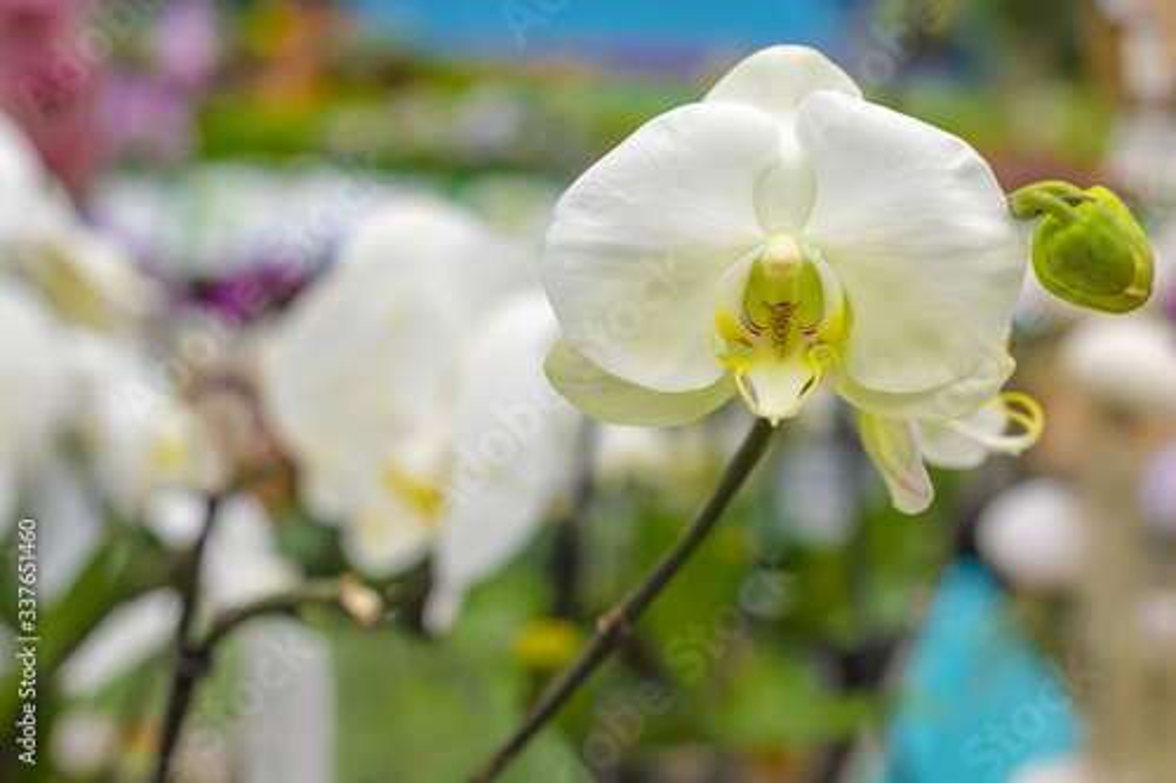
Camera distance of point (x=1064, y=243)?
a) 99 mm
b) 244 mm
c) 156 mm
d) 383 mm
d
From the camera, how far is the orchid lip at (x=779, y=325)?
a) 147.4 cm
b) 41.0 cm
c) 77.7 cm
b
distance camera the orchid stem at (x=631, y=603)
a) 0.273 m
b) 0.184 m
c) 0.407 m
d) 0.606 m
c
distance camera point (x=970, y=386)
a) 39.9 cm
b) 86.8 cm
a
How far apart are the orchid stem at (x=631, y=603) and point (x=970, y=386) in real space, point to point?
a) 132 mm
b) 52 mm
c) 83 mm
c
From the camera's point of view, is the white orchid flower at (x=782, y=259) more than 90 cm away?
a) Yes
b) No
b
